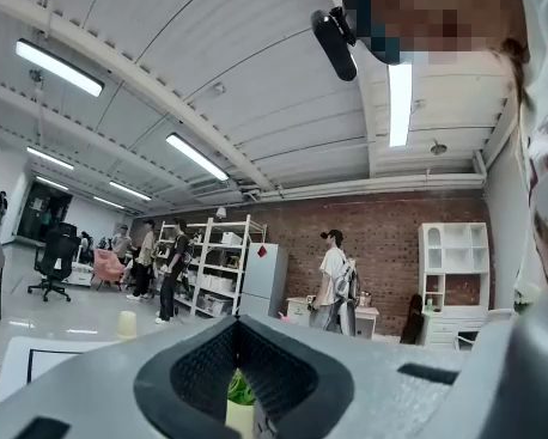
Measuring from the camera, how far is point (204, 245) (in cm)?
354.5

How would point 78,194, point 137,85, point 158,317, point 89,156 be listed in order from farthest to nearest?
point 78,194 → point 89,156 → point 158,317 → point 137,85

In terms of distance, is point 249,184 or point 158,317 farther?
point 249,184

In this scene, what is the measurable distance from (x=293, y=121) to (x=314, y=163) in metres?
1.01

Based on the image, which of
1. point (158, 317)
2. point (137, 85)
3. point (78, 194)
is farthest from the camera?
point (78, 194)

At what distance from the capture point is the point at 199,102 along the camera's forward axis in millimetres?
1985

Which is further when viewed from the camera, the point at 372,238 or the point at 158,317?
the point at 372,238

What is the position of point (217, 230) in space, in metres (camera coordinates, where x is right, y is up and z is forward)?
(-1.280, -0.243, 3.945)

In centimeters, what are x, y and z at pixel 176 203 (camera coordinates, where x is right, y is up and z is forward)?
(-311.4, 53.3, 525.3)

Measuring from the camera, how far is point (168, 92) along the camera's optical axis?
1708 millimetres

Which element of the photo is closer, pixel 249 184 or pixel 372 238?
pixel 372 238

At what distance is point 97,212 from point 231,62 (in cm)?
597.9

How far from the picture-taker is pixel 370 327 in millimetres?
2084

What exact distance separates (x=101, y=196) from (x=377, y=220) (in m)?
7.17

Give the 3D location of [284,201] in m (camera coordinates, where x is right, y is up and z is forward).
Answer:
(0.218, 0.379, 3.855)

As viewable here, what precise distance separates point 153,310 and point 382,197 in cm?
451.2

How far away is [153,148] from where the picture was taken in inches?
114.51

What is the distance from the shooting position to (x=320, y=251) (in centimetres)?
321.5

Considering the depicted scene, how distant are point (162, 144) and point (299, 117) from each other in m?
2.44

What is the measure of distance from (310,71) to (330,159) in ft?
5.26

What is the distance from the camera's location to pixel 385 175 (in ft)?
10.32

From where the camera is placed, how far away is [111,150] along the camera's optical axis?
2.56 m

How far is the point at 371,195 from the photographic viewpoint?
122.62 inches
